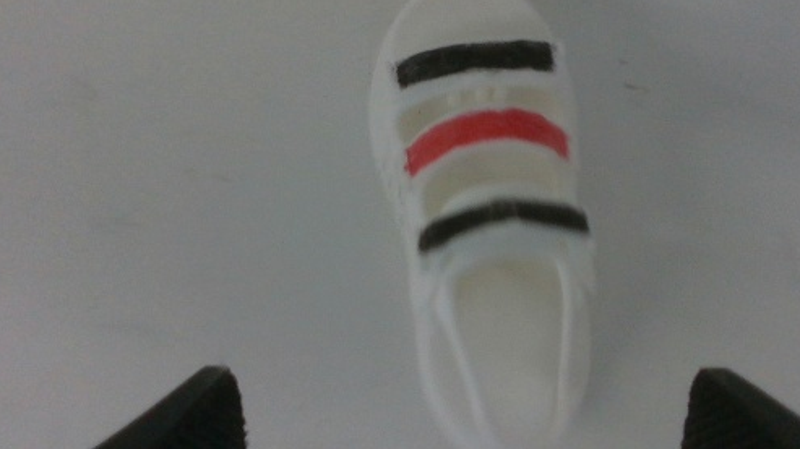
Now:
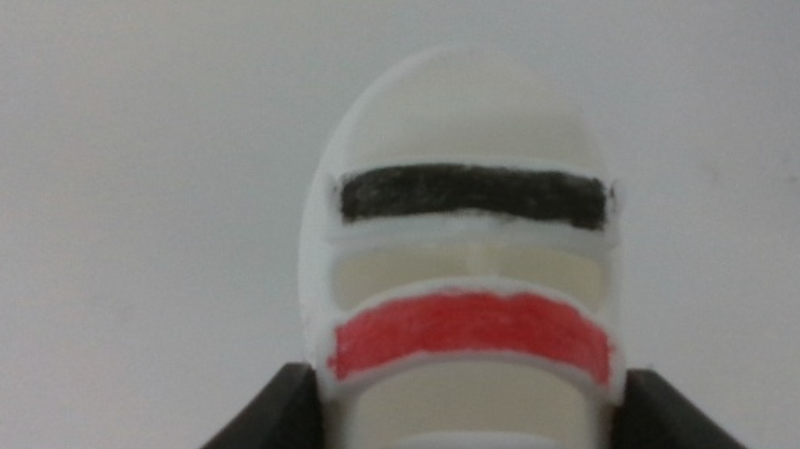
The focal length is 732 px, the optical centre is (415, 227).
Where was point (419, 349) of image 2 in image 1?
moved
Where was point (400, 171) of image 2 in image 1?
moved
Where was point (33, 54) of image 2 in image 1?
out of view
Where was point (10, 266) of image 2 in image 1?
out of view
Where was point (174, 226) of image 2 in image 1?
out of view
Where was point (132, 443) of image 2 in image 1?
out of view
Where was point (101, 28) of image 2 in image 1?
out of view
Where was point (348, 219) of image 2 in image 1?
moved
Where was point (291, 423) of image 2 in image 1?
on the gripper
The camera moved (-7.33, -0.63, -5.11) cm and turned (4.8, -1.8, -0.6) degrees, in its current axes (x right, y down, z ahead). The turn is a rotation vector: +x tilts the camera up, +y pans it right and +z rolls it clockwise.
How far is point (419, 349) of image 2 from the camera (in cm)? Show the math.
Same point in image 1: it moved, so can't triangulate
Depth ~ 9.6 cm
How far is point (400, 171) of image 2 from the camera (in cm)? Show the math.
Same point in image 1: it moved, so can't triangulate
Depth ~ 10.5 cm
